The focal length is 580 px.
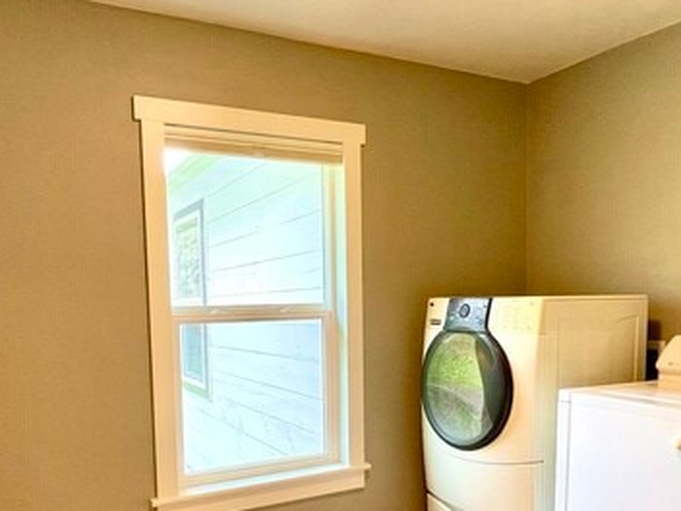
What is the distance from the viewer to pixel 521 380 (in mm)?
2219

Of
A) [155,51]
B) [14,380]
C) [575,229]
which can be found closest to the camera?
[14,380]

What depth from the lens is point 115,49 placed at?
2280 mm

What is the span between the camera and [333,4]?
2.40m

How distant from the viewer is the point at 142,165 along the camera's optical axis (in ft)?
7.41

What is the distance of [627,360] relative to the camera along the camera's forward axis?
2445 mm

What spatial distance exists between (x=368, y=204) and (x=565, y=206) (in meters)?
1.04

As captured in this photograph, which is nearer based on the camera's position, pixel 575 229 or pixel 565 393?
pixel 565 393

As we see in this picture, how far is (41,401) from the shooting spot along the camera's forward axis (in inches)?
78.7

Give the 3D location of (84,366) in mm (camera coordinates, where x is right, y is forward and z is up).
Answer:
(-969, 2088, -431)

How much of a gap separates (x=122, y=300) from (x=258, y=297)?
0.60 meters

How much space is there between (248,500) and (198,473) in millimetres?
245

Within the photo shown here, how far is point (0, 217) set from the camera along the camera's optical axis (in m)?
2.01

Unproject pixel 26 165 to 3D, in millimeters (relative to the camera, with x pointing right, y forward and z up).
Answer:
(-1116, 2070, 295)

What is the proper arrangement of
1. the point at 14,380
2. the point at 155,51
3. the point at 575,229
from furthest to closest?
the point at 575,229 → the point at 155,51 → the point at 14,380

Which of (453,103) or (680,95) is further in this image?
(453,103)

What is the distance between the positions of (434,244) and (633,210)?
34.7 inches

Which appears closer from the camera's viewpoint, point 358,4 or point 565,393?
point 565,393

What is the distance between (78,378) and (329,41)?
1.76 meters

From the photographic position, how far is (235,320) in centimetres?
247

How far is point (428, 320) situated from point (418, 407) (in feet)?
1.50

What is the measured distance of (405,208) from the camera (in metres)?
2.86

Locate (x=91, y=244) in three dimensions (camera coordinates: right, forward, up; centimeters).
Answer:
(-93, 215, 2)
